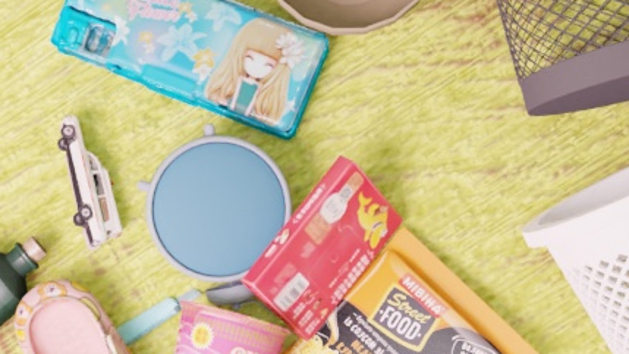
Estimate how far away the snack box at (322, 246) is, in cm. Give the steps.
Edge pixels: (375, 185), (274, 312)
Actual size ~ 13.4 cm
Size in pixels = sqrt((375 - 274)**2 + (312 - 185)**2) = 162 px
Focal length ~ 1350 px
Depth = focal length * actual size / size in pixels = 1350 * 13.4 / 162 = 111.7 cm
